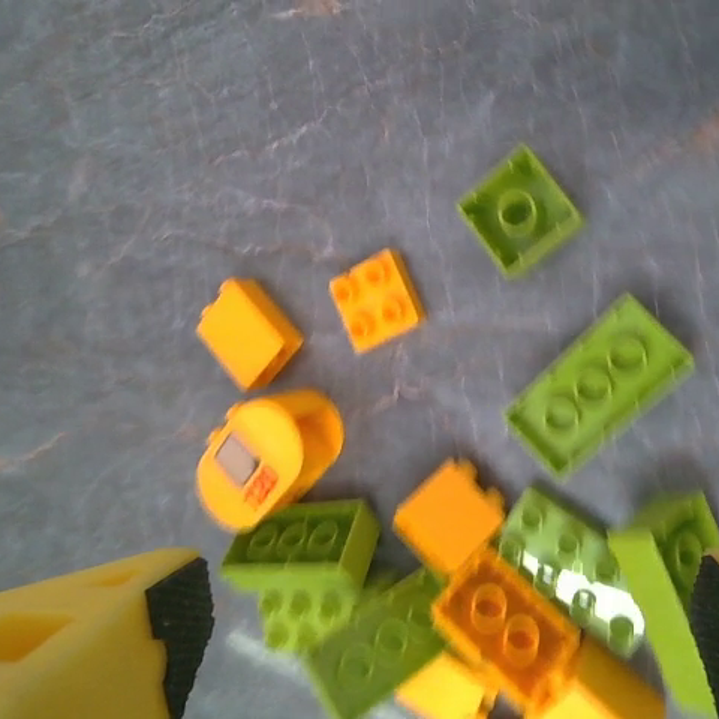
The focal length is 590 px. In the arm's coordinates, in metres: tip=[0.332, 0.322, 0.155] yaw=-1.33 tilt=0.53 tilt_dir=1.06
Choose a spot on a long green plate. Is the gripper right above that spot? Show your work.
Long green plate: at (599, 382)
Where the gripper would land: (588, 419)
Offset right in the image ≈ 0.004 m
Offset up in the image ≈ 0.013 m
Image right, in the arm's axes = (cos(yaw), sin(yaw)) = (cos(-1.33), sin(-1.33)) = (0.238, -0.971)
Image up, in the arm's axes = (-sin(yaw), cos(yaw)) = (0.971, 0.238)
Move = offset right · image right + offset up · image up = 0.004 · (0.238, -0.971) + 0.013 · (0.971, 0.238) = (0.014, -0.001) m
Target = tip + move = (0.332, 0.322) + (0.014, -0.001) = (0.346, 0.321) m
Length of the move = √(0.014² + (-0.001)²) = 0.014 m
Lined up (within 0.02 m)? 0.014 < 0.02, so yes
